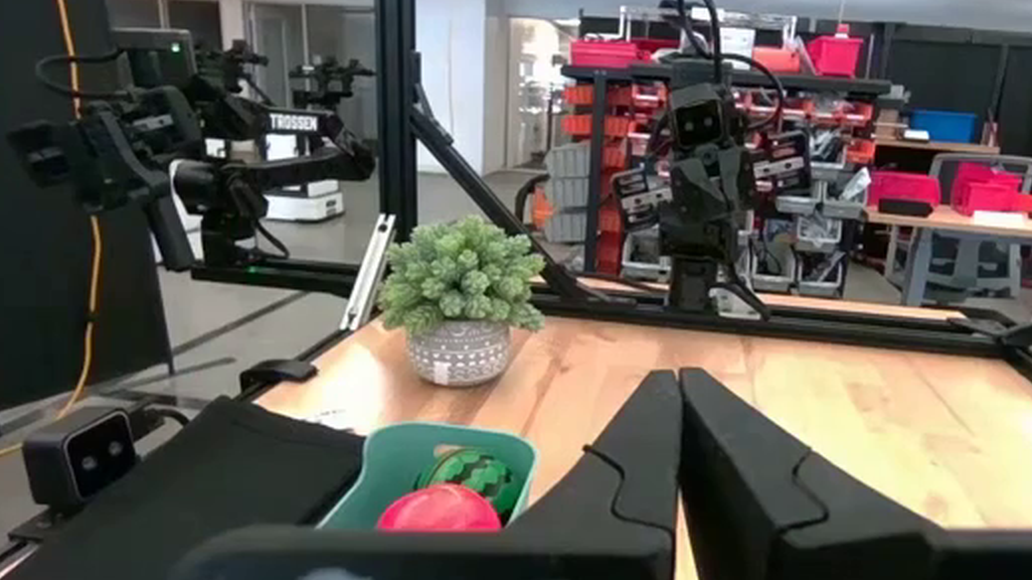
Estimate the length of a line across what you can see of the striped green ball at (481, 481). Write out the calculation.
Actual span ≈ 4.8 cm
Edge pixels: (436, 463), (517, 495)
Span in the image = √((517 − 436)² + (495 − 463)²) = 87 px
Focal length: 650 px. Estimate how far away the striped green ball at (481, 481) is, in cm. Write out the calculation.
Distance from the camera = focal length × actual span ÷ span in the image = 650 × 4.8 ÷ 87 = 35.9 cm
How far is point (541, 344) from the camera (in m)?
0.67
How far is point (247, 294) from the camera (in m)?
3.13
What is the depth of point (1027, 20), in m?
4.11
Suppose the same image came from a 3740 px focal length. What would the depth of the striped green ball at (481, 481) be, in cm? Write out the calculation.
Distance from the camera = focal length × actual span ÷ span in the image = 3740 × 4.8 ÷ 87 = 206.3 cm
